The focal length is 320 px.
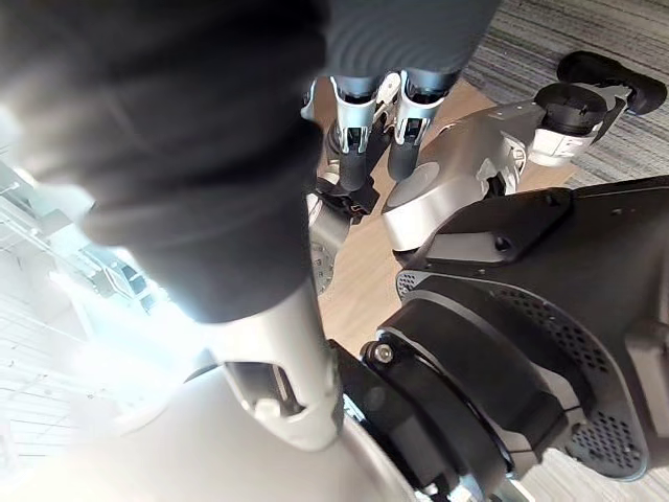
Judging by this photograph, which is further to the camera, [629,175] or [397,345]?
[629,175]

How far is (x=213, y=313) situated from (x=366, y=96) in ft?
0.472

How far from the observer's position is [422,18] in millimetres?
62

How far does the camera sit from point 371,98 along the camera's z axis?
0.545 feet

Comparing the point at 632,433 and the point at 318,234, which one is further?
the point at 318,234

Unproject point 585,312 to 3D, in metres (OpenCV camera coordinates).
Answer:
(0.092, 0.017, 0.111)

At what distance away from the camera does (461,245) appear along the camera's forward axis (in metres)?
0.156

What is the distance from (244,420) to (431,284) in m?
0.103

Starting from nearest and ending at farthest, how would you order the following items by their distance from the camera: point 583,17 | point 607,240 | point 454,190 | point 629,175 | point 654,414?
point 654,414, point 607,240, point 454,190, point 583,17, point 629,175

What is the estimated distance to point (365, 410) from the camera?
0.130m

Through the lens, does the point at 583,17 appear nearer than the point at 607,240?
No

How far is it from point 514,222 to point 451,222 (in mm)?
33

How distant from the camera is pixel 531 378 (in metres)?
0.122

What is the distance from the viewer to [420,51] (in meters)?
0.069

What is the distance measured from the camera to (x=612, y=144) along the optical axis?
63.3cm

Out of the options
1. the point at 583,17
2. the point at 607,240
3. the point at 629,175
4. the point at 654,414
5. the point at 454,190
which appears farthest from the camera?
the point at 629,175

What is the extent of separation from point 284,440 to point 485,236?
120mm

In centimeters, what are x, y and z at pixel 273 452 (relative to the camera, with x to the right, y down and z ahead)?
(-1.6, 5.9, 9.8)

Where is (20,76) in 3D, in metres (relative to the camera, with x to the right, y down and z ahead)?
(-0.038, -0.023, 0.038)

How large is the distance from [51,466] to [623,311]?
0.639ft

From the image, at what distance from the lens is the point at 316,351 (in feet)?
0.271

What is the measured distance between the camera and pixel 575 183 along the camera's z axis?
0.739 meters
